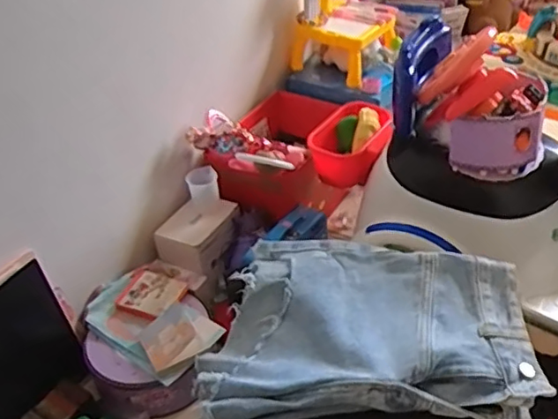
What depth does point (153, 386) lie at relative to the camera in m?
0.903

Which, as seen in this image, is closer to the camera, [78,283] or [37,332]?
[78,283]

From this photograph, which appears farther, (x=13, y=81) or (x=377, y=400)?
(x=13, y=81)

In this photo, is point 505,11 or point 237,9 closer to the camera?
point 237,9

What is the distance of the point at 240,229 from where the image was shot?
3.674 feet

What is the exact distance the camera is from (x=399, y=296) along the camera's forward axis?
26.39 inches

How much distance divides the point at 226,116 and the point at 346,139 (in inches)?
10.36

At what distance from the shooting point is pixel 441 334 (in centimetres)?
61.7

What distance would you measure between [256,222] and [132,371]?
1.173 ft

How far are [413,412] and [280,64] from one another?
2.999 feet

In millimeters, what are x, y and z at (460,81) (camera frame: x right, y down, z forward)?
(251, -177, 800)

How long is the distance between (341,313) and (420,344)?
97 mm

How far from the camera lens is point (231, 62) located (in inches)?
43.73

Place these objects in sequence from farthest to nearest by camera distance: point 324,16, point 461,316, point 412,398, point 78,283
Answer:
point 324,16 → point 78,283 → point 461,316 → point 412,398

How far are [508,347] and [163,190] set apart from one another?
694 millimetres

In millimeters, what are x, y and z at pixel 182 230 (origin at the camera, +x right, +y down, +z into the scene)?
(-180, 40, 1107)

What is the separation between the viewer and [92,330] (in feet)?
3.219

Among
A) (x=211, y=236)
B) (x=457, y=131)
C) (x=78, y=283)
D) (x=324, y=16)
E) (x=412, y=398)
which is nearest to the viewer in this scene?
(x=412, y=398)

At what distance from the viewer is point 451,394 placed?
571 millimetres

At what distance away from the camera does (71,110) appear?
831 mm

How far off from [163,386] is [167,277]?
225 millimetres

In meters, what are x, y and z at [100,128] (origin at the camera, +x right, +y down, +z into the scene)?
(-0.266, -0.121, 0.909)

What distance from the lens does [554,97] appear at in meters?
1.069
